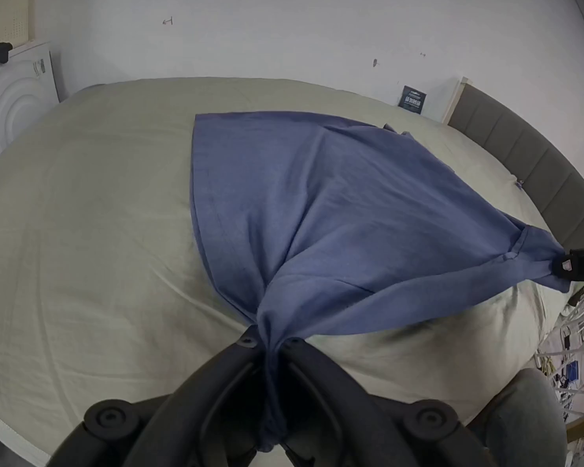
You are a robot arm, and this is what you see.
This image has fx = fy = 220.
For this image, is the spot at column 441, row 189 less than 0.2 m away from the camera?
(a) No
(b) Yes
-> a
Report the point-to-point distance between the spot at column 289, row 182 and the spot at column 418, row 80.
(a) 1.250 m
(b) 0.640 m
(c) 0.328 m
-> a
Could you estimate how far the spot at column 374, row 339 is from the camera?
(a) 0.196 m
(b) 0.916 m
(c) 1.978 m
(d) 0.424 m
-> a
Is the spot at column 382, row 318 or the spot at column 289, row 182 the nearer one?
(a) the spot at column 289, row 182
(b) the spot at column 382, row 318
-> b
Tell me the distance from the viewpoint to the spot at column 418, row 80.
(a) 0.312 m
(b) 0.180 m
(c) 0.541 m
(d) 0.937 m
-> d
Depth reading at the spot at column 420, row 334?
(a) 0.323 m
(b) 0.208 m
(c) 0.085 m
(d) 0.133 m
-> b
